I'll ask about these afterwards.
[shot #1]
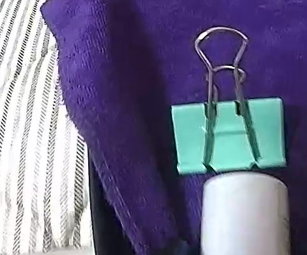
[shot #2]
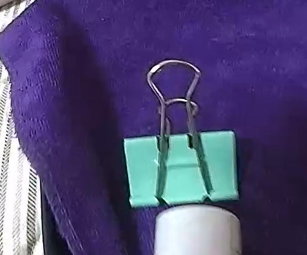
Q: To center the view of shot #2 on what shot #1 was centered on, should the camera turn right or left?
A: Left.
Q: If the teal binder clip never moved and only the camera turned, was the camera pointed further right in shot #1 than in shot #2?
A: No.
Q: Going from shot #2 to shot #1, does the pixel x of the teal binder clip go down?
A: No.
